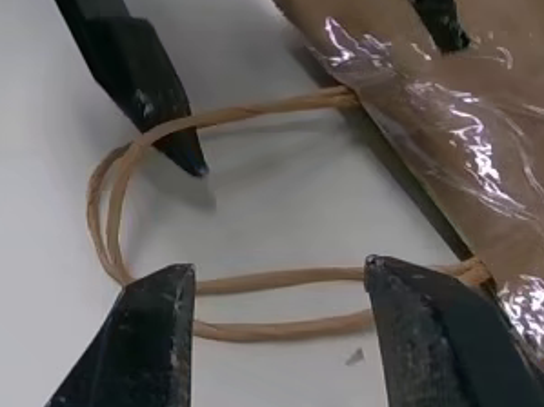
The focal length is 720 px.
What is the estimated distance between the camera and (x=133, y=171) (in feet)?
0.673

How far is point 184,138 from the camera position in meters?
0.191

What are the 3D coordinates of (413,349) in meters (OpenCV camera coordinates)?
(0.016, 0.017, 0.082)

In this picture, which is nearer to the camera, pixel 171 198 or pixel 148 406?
pixel 148 406

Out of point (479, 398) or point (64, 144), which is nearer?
point (479, 398)

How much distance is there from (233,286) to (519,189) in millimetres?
80

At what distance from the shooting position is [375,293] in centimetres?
10.0

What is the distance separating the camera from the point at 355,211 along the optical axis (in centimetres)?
20.2

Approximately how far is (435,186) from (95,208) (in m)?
0.095

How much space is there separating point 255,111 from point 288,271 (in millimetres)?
55

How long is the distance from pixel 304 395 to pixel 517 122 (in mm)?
98

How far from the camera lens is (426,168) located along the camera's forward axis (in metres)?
0.206

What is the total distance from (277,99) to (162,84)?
49mm

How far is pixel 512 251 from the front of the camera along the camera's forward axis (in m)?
0.187

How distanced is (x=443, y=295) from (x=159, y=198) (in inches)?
5.12

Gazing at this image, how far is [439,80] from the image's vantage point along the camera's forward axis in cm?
21.5

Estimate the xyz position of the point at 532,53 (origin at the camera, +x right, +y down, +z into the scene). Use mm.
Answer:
(75, -43, 214)

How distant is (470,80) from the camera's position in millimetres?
214

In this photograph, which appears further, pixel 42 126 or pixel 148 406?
pixel 42 126

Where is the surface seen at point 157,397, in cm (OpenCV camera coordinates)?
(-1.1, 1.9, 6.7)

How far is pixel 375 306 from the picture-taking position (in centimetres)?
10.1
